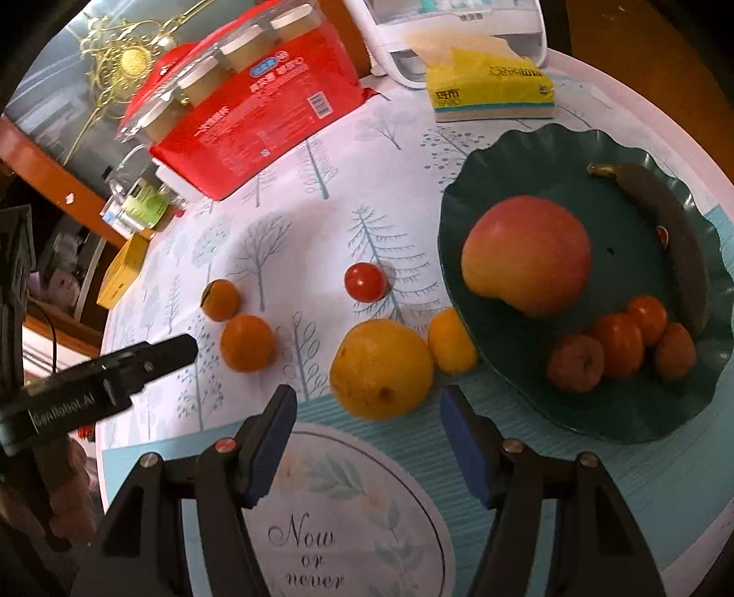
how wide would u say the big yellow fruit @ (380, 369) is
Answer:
5.1 cm
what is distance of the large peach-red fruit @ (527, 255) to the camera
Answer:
10.1 cm
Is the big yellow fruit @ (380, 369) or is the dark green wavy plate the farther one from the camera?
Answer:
the dark green wavy plate
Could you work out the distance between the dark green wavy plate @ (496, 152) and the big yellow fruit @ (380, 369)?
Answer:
18.4 cm
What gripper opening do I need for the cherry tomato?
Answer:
2.8 cm
